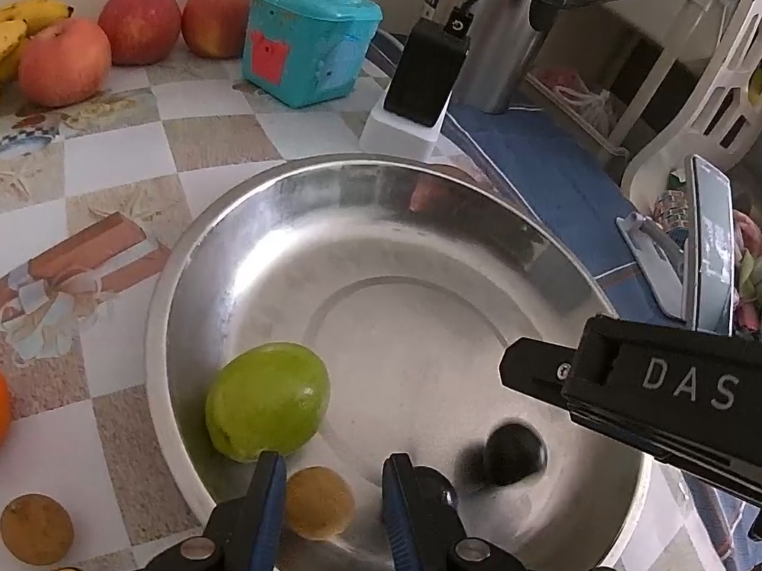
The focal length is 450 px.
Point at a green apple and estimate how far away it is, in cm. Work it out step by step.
Position in the image: (267, 398)
Endpoints: (205, 413), (329, 387)
Apparent size = √((329 − 205)² + (413 − 387)²) = 127 px
True size ≈ 4.4 cm
Depth = focal length × true size ÷ apparent size = 450 × 4.4 ÷ 127 = 15.6 cm
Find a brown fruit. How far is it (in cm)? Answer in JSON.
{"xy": [37, 532], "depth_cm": 11.1}
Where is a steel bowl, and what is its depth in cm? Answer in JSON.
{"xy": [384, 264], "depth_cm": 23.1}
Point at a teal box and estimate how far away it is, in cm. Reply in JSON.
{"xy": [311, 31], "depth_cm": 24.0}
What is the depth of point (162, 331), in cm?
14.7
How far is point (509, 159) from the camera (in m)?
0.33
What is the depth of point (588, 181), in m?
0.36
